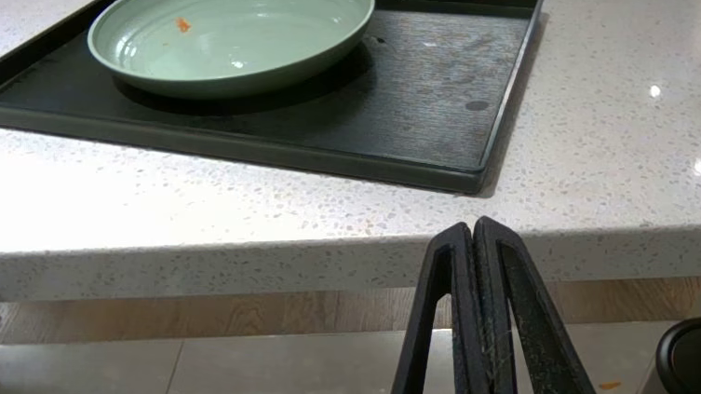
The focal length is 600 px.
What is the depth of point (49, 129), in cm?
35.4
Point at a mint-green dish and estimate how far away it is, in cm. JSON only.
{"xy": [226, 31], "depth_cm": 45.3}
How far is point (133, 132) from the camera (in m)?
0.340
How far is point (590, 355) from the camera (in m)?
1.273
